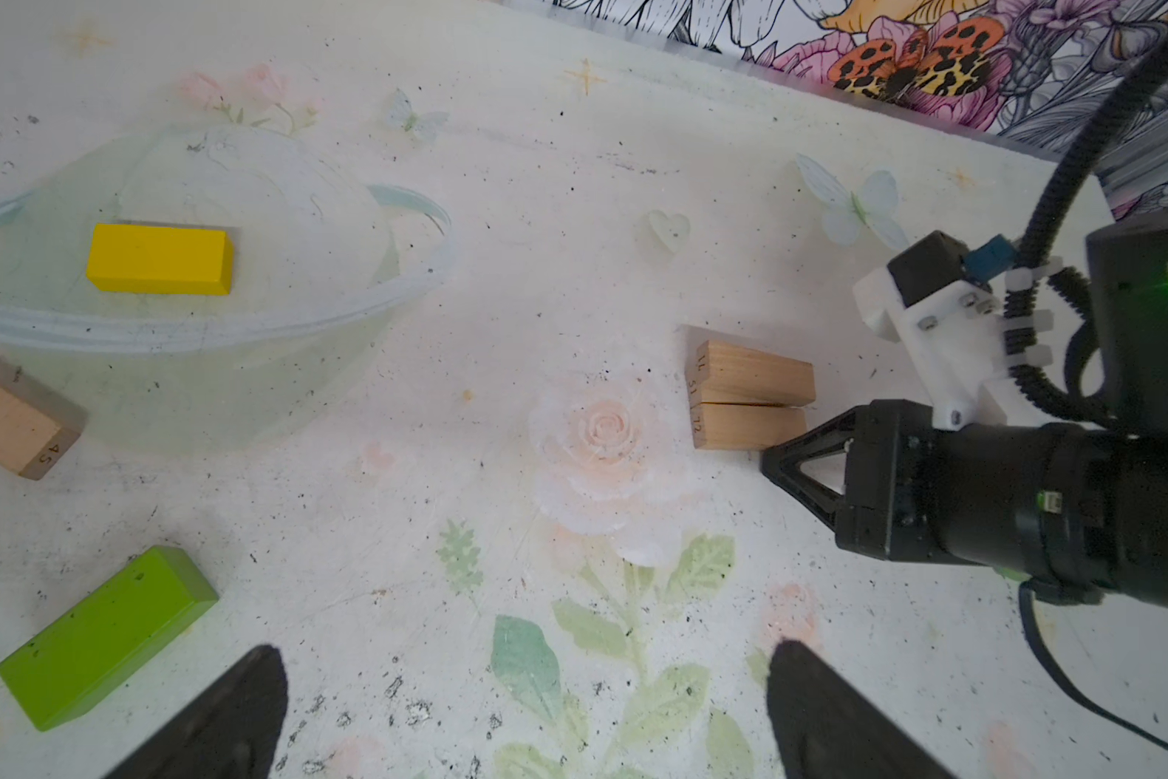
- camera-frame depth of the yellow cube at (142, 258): 26 centimeters.
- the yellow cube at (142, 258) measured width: 3 centimeters.
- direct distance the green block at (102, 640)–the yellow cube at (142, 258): 17 centimeters.
